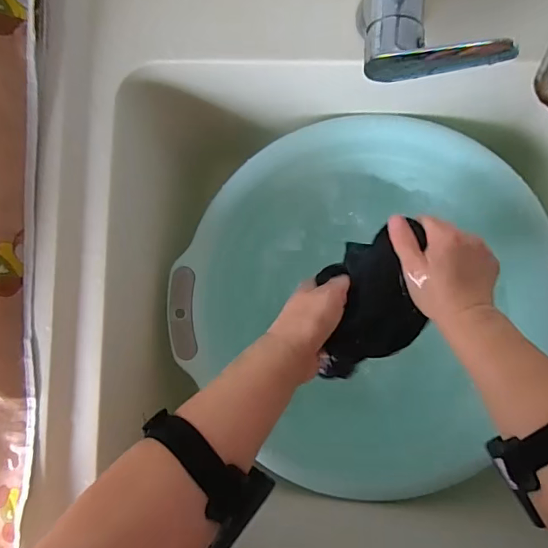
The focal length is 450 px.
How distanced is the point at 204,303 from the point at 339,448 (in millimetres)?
211

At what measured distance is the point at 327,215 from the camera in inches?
20.16

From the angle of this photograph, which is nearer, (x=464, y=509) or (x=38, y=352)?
(x=38, y=352)

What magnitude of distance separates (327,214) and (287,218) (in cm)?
4.7

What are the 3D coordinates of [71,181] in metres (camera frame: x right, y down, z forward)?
(-0.173, -0.079, 0.390)

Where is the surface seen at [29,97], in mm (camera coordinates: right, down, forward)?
(-201, -145, 377)

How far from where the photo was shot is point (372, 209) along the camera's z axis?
529 millimetres

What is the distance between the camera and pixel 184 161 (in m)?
0.512

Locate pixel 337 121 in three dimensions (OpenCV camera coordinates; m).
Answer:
(0.066, -0.157, 0.467)

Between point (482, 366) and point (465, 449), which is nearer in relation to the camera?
point (482, 366)

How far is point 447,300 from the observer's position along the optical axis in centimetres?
36.1

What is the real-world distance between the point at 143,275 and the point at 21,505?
0.710 ft

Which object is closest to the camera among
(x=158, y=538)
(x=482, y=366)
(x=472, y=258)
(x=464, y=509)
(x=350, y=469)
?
(x=158, y=538)

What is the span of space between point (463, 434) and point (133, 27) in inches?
19.86

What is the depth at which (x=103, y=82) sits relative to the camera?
39.9 cm

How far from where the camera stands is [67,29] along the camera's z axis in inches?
15.33

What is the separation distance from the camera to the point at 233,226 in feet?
1.574

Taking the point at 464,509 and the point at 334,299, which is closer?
the point at 334,299

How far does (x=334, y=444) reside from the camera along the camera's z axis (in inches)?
18.73

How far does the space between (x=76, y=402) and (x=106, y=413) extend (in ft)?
0.089

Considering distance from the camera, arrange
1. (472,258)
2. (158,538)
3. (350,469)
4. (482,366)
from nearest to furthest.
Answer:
(158,538), (482,366), (472,258), (350,469)

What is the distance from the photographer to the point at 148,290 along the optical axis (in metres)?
0.440

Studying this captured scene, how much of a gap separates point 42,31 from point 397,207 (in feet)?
1.278
